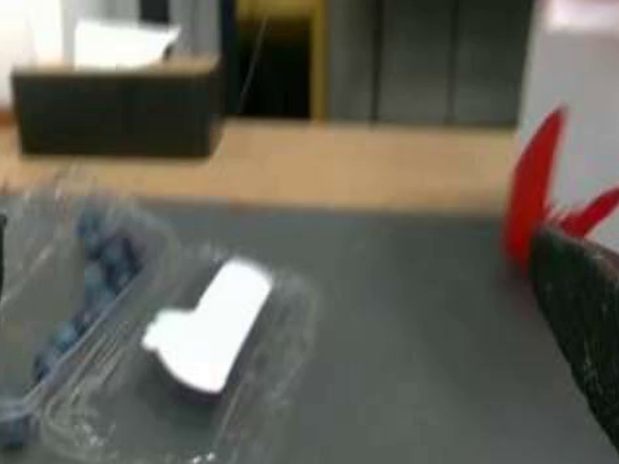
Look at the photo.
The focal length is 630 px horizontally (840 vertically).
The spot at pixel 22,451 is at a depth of 304 millimeters.
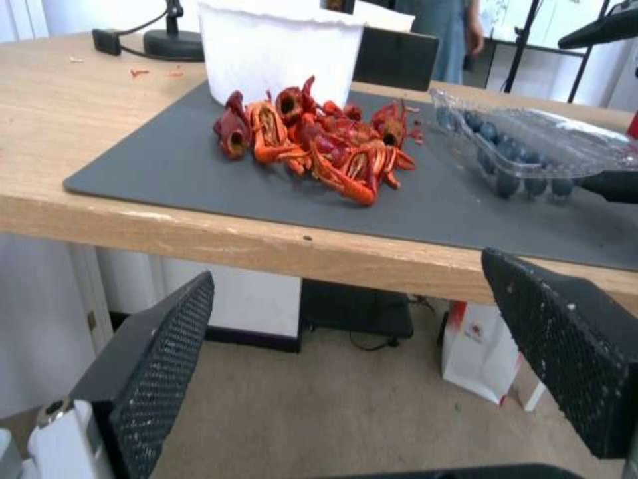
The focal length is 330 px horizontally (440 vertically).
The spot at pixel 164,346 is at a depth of 85 millimeters.
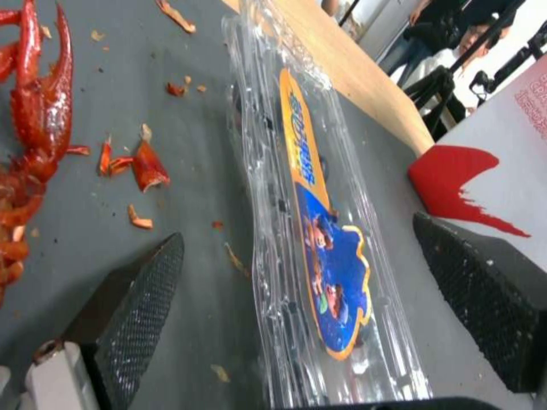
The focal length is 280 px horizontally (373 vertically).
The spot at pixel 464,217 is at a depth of 368 millimeters.
